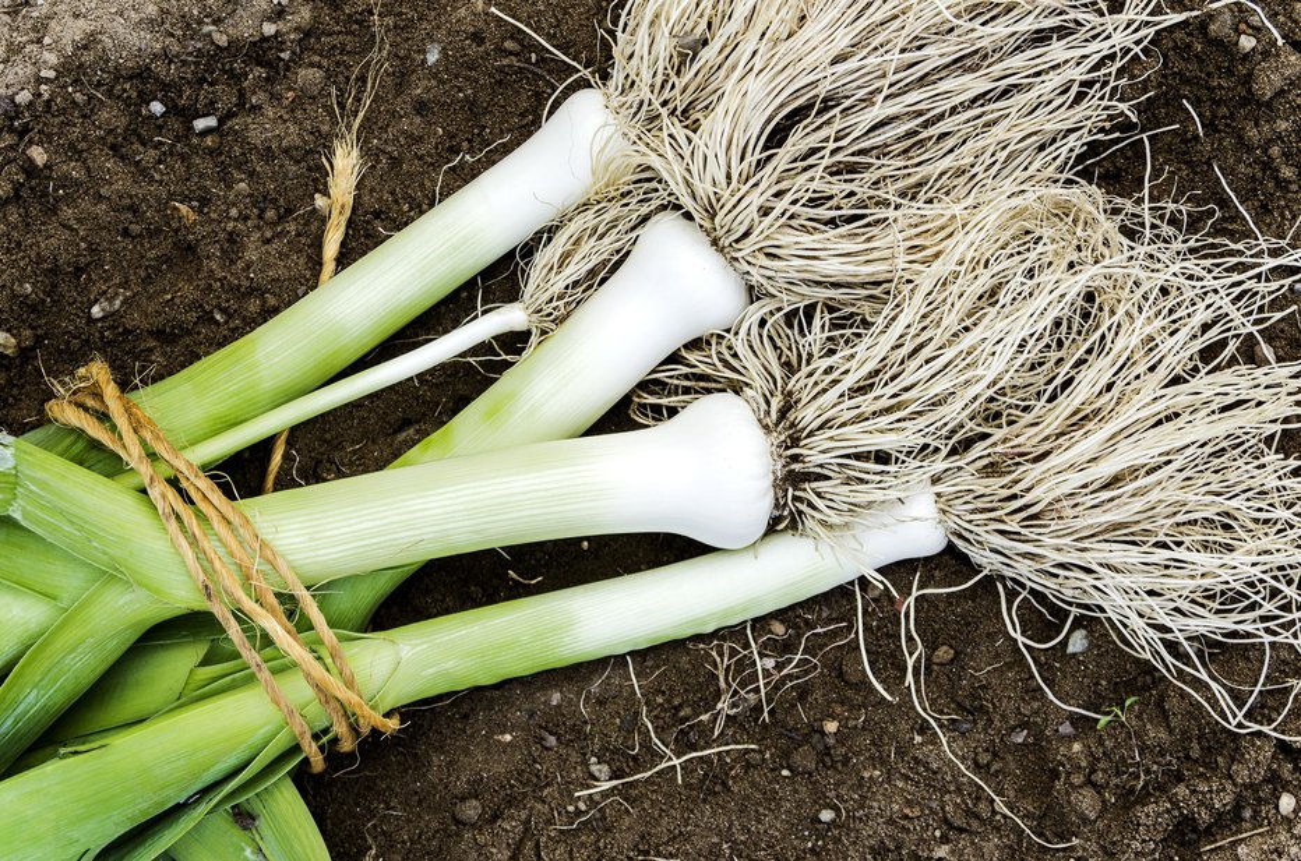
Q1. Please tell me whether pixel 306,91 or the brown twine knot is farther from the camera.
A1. pixel 306,91

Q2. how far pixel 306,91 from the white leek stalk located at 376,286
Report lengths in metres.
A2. 0.095

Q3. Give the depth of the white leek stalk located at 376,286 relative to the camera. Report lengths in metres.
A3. 0.574

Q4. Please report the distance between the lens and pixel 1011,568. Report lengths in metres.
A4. 0.577

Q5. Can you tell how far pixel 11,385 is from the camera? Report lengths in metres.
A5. 0.592

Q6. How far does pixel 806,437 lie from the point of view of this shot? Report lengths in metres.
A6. 0.555

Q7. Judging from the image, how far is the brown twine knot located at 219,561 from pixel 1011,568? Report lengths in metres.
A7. 0.258

